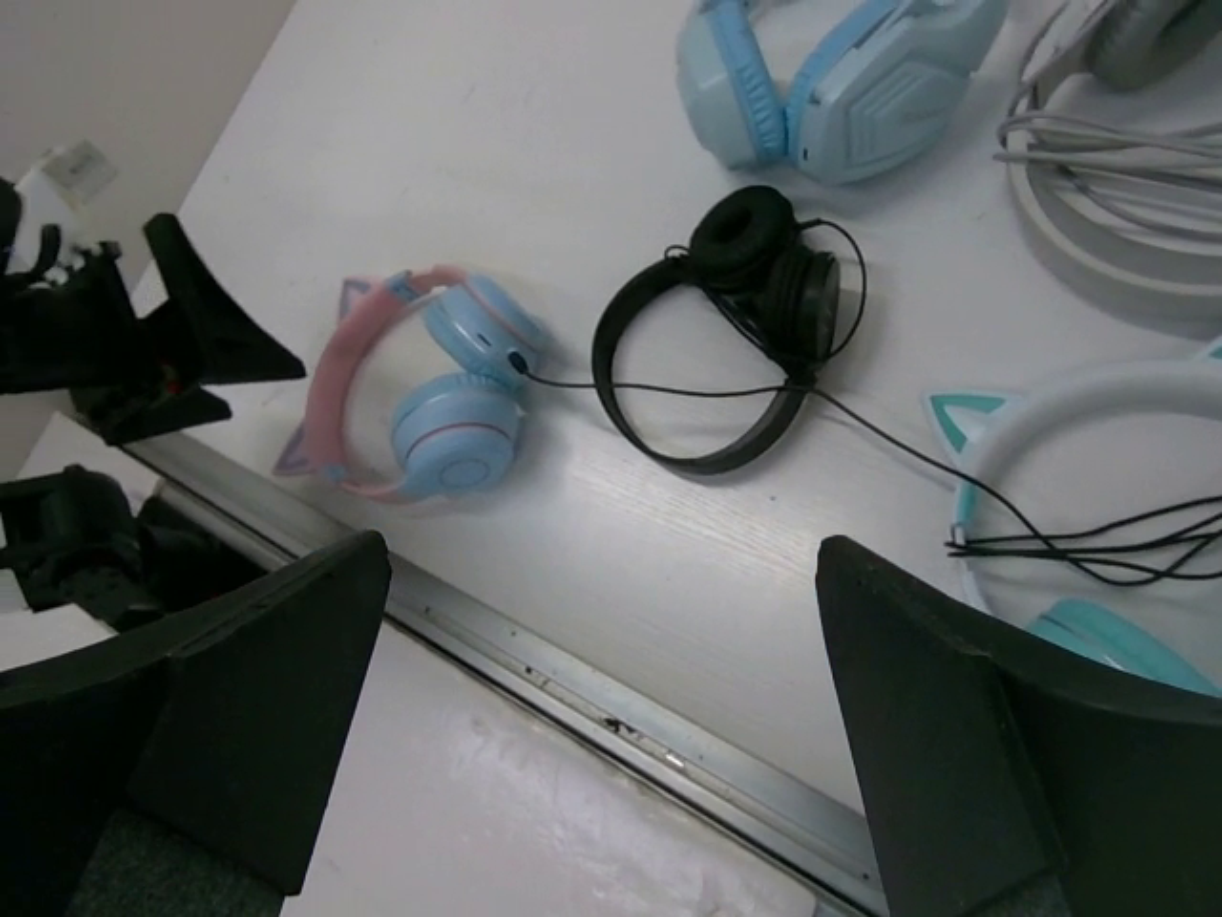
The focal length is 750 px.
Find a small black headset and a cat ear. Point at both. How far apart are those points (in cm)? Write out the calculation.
Small black headset: pixel (774, 287), depth ≈ 41.2 cm
Cat ear: pixel (961, 415), depth ≈ 39.6 cm
Offset in the image plane ≈ 12.0 cm
Depth offset = 41.2 - 39.6 = 1.6 cm
Total distance = √(offset in the image plane² + depth offset²) = √(12.0² + 1.6²) = 12.1 cm
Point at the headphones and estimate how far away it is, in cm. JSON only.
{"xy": [455, 425], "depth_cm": 46.4}
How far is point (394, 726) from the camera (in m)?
0.492
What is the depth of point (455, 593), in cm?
51.4
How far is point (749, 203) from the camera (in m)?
0.457
